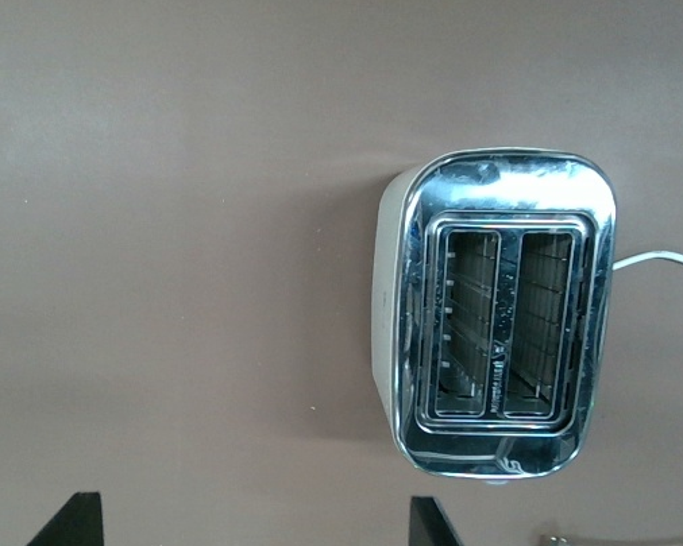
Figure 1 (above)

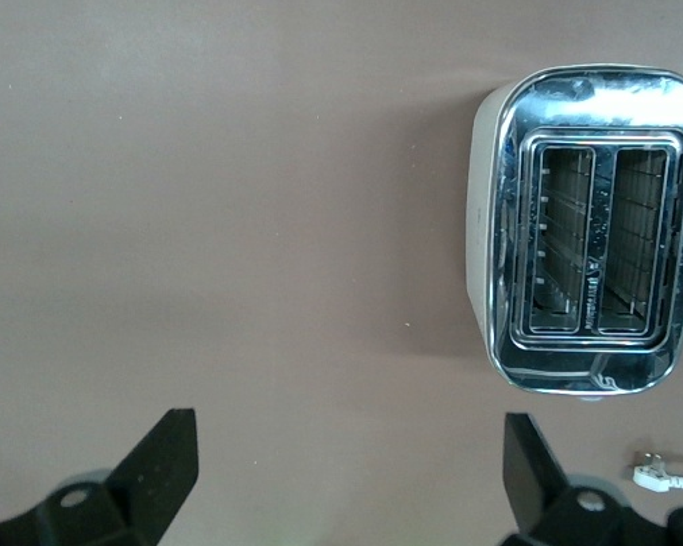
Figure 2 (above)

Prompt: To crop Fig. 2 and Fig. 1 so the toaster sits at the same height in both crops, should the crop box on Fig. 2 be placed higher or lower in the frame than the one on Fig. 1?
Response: Higher.

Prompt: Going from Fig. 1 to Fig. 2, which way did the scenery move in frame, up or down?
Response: Up.

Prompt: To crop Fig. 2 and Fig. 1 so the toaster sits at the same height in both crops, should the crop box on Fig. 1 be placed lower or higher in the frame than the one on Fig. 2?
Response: Lower.

